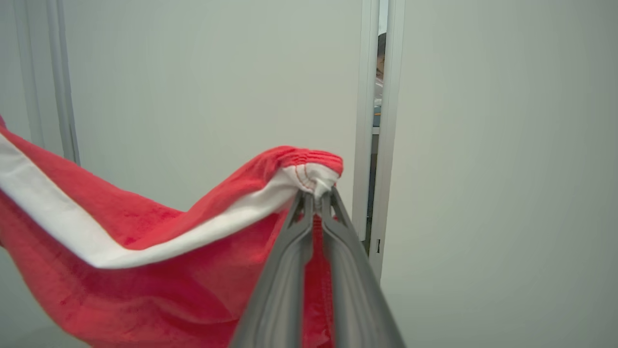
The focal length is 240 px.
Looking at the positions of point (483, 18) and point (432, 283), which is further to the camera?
point (432, 283)

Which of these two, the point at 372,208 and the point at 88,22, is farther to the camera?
the point at 88,22

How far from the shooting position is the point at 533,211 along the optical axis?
18.07 inches

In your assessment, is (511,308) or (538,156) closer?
(538,156)

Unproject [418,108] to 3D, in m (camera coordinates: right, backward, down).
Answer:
(0.231, -0.495, -0.134)

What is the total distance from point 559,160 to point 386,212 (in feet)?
1.124

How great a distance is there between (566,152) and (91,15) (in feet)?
3.848

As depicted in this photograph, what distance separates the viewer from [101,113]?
0.762 metres

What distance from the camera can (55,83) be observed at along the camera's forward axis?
0.689m

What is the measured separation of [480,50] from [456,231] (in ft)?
1.208

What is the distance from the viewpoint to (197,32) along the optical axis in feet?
2.044

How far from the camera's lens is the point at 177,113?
67.7cm

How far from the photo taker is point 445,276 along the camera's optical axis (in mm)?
528

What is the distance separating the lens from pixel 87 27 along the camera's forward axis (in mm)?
635

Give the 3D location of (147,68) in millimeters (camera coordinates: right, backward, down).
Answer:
(-474, -683, -307)

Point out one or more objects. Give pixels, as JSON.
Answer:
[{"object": "garment", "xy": [145, 270]}]

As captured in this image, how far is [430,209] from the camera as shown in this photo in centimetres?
51.7

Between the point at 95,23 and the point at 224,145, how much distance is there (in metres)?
0.499
